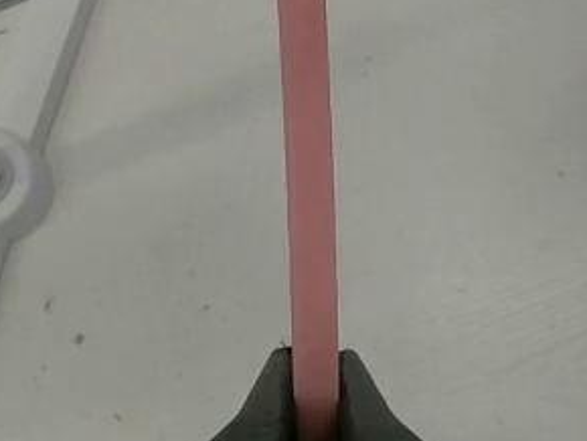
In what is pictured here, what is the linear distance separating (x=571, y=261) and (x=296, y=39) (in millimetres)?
321

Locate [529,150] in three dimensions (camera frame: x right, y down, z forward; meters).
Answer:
(0.129, -0.038, 0.432)

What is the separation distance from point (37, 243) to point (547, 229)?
0.922 feet

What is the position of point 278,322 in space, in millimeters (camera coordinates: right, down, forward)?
(-8, 55, 424)

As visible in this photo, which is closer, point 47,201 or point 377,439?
point 377,439

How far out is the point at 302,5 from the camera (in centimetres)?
13.4

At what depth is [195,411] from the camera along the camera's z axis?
0.42 meters

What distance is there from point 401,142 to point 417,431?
15.7 cm

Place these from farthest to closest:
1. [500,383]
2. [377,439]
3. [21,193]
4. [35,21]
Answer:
[35,21], [21,193], [500,383], [377,439]

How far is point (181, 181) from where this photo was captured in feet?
1.48

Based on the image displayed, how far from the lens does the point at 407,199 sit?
0.43 m

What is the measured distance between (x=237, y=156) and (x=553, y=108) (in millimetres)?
177

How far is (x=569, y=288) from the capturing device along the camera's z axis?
1.344 ft

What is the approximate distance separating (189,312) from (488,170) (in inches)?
7.08

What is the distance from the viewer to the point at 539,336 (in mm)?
405

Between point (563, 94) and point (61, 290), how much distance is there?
0.30m

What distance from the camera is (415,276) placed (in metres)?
0.42

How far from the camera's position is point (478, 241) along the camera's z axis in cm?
42.2

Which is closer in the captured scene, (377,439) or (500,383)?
(377,439)

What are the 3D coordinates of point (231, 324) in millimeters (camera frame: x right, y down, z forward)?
(-33, 56, 427)

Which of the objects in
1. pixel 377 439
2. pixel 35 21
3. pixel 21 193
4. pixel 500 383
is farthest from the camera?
pixel 35 21

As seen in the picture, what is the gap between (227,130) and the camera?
1.499 feet
